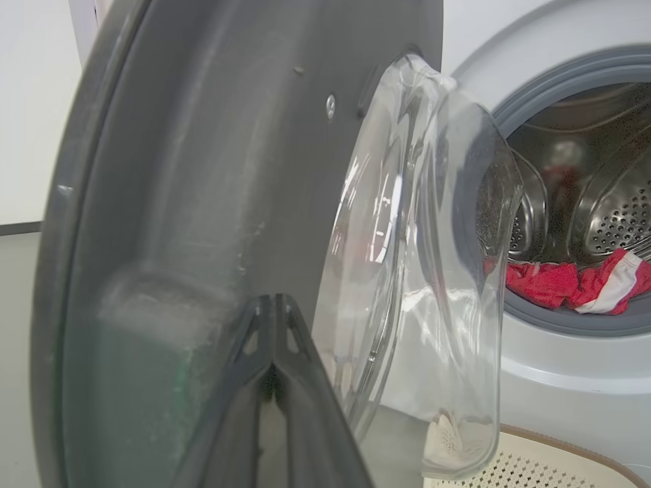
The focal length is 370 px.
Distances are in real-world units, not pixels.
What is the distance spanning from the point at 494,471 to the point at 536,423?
10.4cm

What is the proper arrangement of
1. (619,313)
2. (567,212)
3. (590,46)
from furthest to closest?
(567,212), (619,313), (590,46)

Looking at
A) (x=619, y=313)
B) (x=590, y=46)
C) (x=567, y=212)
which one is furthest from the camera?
(x=567, y=212)

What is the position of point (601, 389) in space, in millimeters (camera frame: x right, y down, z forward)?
(367, 195, 502)

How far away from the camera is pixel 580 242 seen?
78.2 centimetres

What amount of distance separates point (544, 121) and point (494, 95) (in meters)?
0.36

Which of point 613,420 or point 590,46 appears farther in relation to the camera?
point 613,420

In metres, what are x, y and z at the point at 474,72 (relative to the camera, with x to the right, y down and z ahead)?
(0.168, -0.193, 0.441)

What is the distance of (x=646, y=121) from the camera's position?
0.66 m

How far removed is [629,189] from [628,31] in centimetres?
44.4

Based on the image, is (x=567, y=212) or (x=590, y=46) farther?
(x=567, y=212)

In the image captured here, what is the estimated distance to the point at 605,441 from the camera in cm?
52.4

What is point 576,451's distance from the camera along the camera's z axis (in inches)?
20.76

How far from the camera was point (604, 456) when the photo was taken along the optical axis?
0.53 meters

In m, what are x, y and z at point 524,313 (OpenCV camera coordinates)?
(0.271, 0.096, 0.523)

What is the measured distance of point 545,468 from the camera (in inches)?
21.56

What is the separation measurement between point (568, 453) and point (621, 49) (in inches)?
20.42

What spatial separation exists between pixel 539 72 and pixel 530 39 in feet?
0.12

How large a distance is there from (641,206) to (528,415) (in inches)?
18.23

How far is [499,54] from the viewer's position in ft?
1.40

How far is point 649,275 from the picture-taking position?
50.3cm

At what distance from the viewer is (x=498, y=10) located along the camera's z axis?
1.311ft
